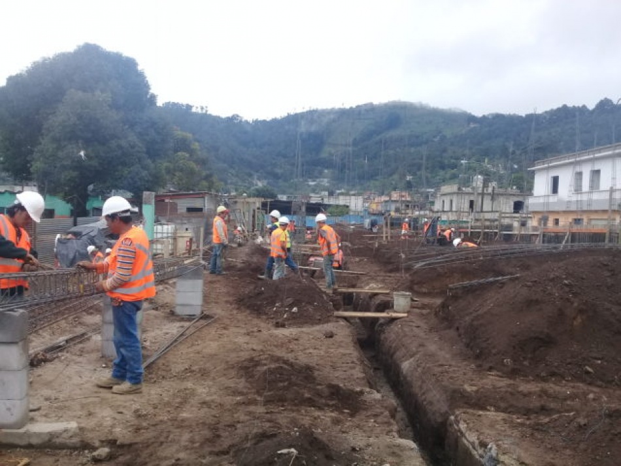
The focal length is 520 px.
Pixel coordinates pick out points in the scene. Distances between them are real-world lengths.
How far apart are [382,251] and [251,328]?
13.4 meters

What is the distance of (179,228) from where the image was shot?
2162 centimetres

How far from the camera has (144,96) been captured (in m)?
32.4

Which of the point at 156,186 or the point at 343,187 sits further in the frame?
the point at 343,187

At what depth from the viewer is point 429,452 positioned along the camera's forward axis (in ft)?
19.6

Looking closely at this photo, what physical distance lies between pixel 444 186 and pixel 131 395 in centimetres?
4678

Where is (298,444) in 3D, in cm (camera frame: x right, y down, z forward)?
(-8, 145, 358)

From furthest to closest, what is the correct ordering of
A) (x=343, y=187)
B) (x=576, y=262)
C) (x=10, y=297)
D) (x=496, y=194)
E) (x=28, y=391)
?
(x=343, y=187), (x=496, y=194), (x=576, y=262), (x=10, y=297), (x=28, y=391)

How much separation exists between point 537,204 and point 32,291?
34989mm

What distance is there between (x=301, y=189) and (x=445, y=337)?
44.3 ft

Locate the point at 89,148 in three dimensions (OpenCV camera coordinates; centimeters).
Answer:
(-989, -380, 2333)

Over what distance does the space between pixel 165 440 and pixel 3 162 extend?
2825cm

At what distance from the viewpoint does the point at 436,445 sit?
583 cm

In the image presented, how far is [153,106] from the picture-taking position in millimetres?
33781

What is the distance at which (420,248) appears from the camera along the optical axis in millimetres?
16922

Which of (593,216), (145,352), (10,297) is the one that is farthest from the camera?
(593,216)

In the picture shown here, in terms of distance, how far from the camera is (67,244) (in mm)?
11719

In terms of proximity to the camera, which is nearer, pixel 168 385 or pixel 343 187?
pixel 168 385

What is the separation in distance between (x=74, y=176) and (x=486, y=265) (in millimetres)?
17960

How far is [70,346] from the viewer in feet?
20.5

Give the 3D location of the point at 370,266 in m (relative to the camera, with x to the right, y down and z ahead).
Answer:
(2.21, 1.24, 19.06)

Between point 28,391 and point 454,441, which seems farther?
point 454,441

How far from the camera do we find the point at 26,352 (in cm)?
396
